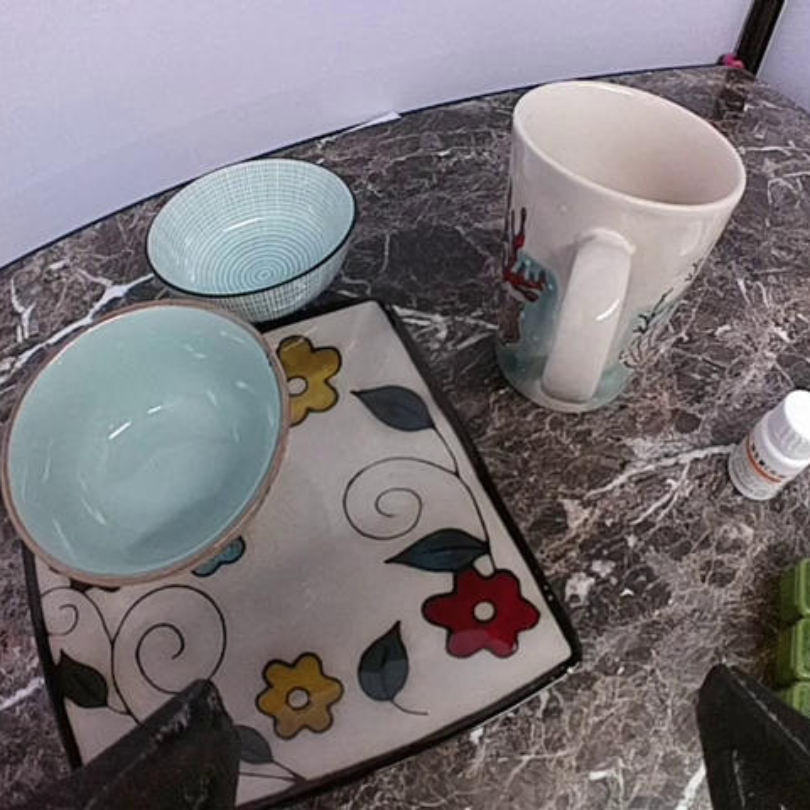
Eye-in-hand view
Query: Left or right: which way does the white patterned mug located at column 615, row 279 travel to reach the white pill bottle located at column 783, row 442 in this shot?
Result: Right.
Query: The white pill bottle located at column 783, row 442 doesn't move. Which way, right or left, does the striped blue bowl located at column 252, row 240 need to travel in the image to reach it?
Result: Right.
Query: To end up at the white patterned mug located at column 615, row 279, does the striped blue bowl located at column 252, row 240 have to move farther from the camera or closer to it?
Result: Closer.
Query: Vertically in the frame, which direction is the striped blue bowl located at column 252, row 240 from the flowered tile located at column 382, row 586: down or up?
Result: Up.
